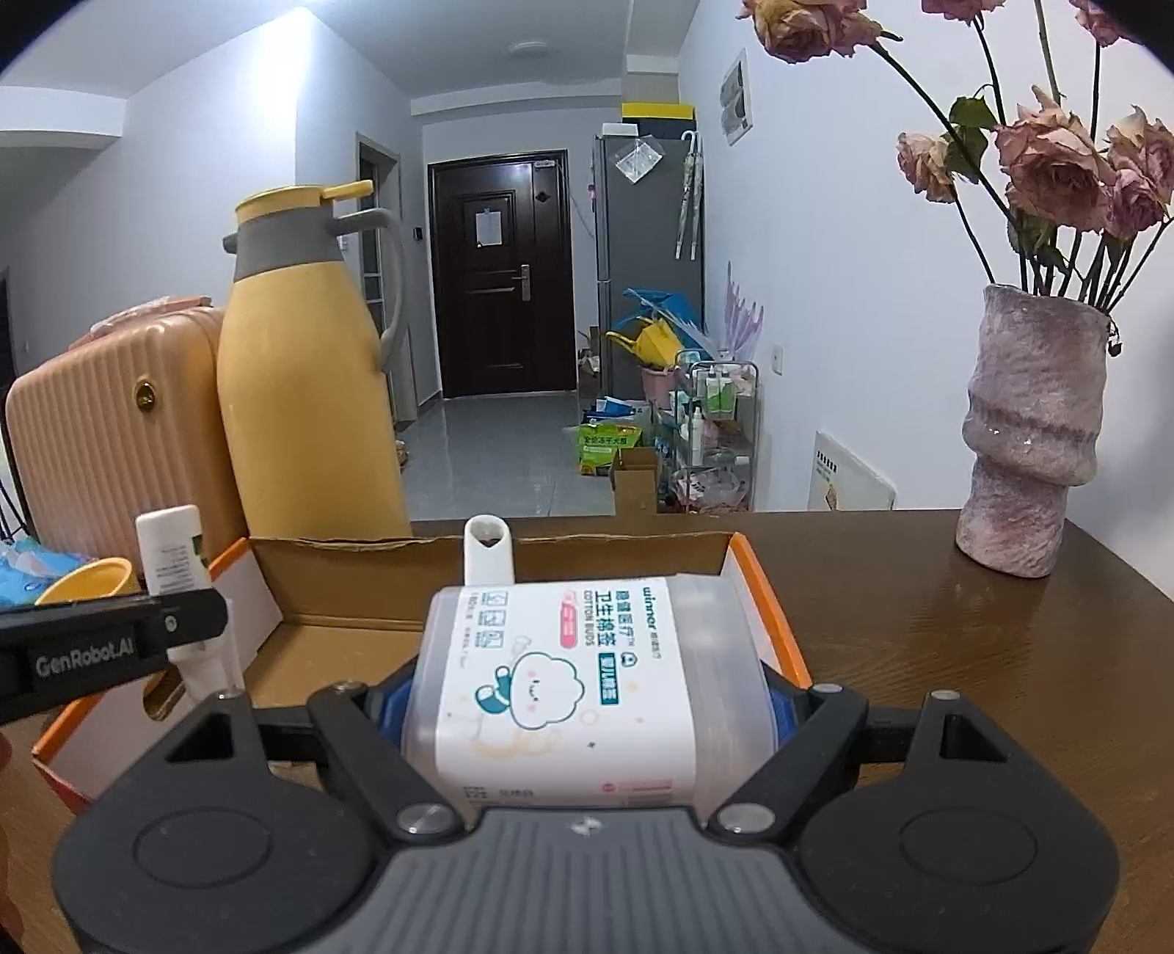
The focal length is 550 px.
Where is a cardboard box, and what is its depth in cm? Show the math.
Pixel: (637, 465)
Edges: (611, 481), (658, 481)
Apparent span = 658 - 611 = 47 px
True span ~ 17.7 cm
Depth = focal length * true span / apparent span = 550 * 17.7 / 47 = 207.1 cm
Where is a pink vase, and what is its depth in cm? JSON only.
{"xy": [1037, 385], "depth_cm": 30.1}
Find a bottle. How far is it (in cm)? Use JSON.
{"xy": [299, 376], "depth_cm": 33.3}
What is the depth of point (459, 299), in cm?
418.0
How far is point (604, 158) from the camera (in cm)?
234.8
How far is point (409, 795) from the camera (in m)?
0.060
